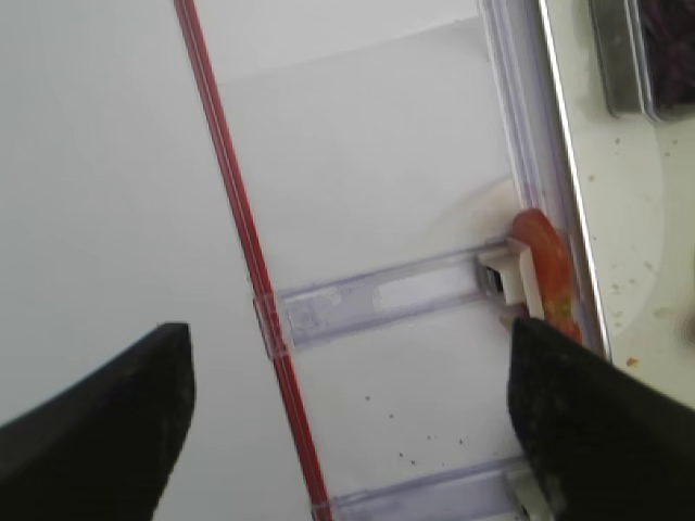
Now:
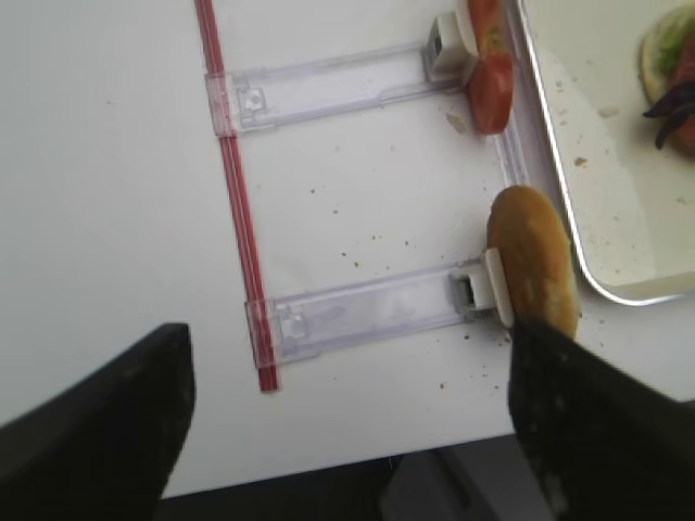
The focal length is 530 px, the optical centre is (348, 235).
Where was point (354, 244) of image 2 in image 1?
[410, 446]
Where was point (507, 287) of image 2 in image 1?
out of view
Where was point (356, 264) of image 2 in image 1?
[413, 462]
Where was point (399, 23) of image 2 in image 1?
[449, 225]
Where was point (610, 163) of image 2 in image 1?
[661, 361]
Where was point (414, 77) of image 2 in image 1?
[466, 282]
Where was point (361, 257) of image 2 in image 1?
[417, 456]
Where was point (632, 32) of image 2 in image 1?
out of view
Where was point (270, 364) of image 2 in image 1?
out of view
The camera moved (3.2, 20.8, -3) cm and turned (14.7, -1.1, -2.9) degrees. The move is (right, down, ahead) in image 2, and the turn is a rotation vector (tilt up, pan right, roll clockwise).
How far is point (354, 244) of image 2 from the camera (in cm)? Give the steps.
Same point in image 1: (410, 446)
Lens distortion: small
With the camera's turn undone = (410, 446) rotated by (-14.7, 1.1, 2.9) degrees = (415, 631)
Shift in y = 631 - 244 = 387 px
Pixels from centre = 631 - 235 = 396 px
Depth = (focal length × move down - pixels from centre × move ahead) / shift = (530 × 20.8 - 396 × (-3)) / 387 = (11024 - (-1188)) / 387 = 12212 / 387 = 31.6 cm
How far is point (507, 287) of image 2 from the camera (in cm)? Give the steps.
Same point in image 1: out of view, so can't triangulate
Depth ≈ 26.4 cm
